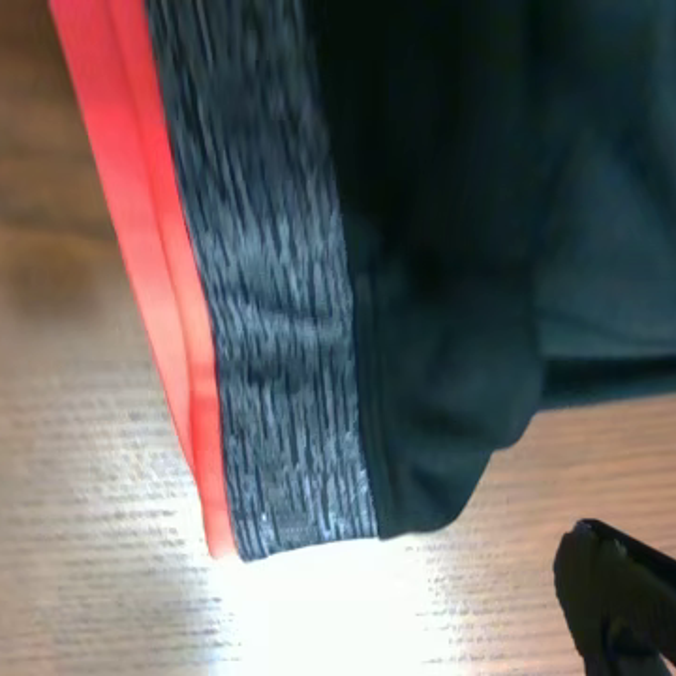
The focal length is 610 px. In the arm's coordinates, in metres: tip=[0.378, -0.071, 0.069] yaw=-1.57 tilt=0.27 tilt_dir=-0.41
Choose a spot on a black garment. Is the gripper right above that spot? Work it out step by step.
Black garment: at (592, 153)
Spot straight below the gripper: (242, 418)
Offset right in the picture ≈ 0.096 m
Offset up in the picture ≈ 0.069 m
Picture right, in the arm's axes = (cos(yaw), sin(yaw)) = (cos(-1.57), sin(-1.57)) = (0.001, -1.000)
Picture up, in the arm's axes = (-sin(yaw), cos(yaw)) = (1.000, 0.001)
Move = offset right × picture right + offset up × picture up = 0.096 × (0.001, -1.000) + 0.069 × (1.000, 0.001) = (0.069, -0.096) m
New position = tip + move = (0.378, -0.071) + (0.069, -0.096) = (0.447, -0.167) m
Distance to move = √(0.069² + (-0.096)²) = 0.118 m
Lined up (within 0.02 m)? 0.118 ≥ 0.02, so no
